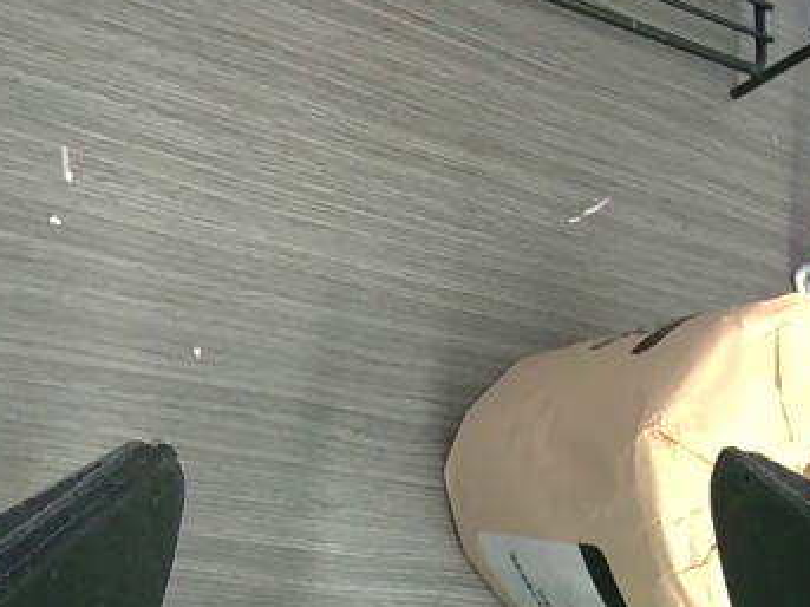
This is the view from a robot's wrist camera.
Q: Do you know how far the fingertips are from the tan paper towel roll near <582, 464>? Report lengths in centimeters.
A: The tan paper towel roll near <582, 464> is located 9.7 cm from the end effector's fingertips.
